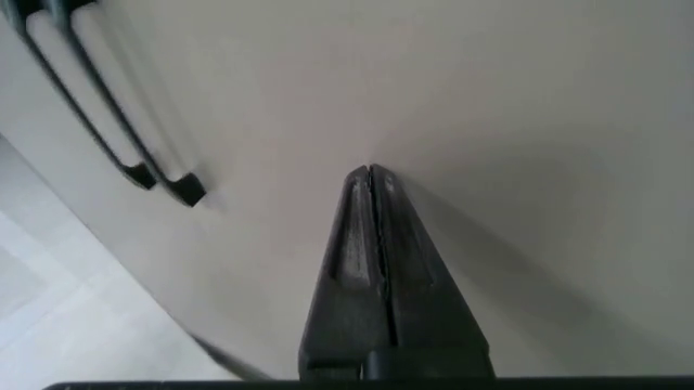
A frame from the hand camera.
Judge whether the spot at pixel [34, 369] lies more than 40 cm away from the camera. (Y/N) Y.
